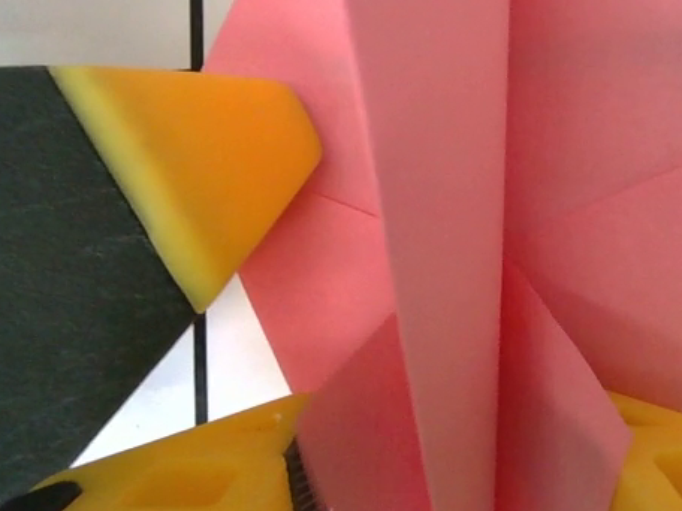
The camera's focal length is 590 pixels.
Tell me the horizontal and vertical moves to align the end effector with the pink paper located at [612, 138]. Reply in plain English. In the wrist camera view, aligning the jaws with the pink paper located at [612, 138] takes a move of 2.4 centimetres to the right and 4.3 centimetres up.
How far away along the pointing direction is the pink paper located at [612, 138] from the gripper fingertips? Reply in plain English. Projected onto the approach axis, the distance from the fingertips to the pink paper located at [612, 138] comes to 1.2 centimetres.
